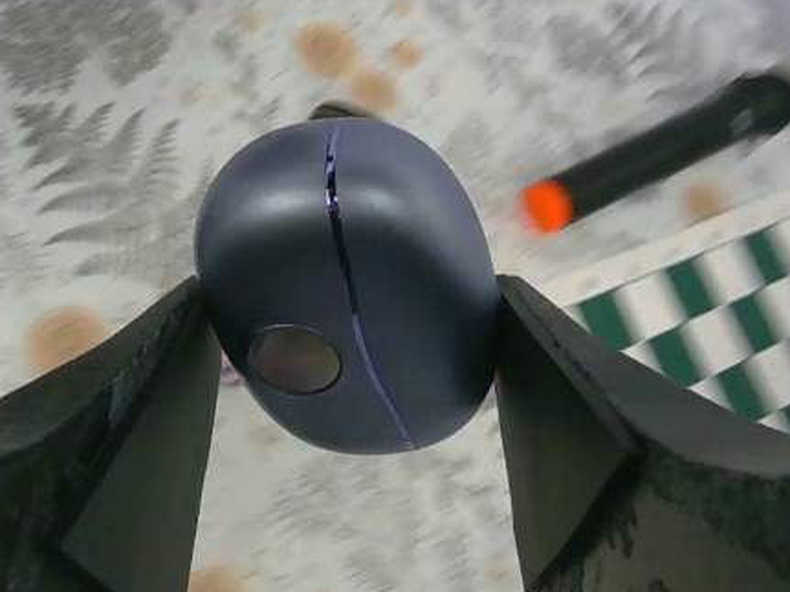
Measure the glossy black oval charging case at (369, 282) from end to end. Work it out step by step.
True span: about 4.5 cm
Edge pixels: (214, 323), (488, 251)
Apparent span = sqrt((488 - 214)^2 + (323 - 251)^2) = 283 px
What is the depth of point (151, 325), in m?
0.114
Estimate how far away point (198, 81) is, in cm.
47.7
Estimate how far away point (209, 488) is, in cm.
39.8
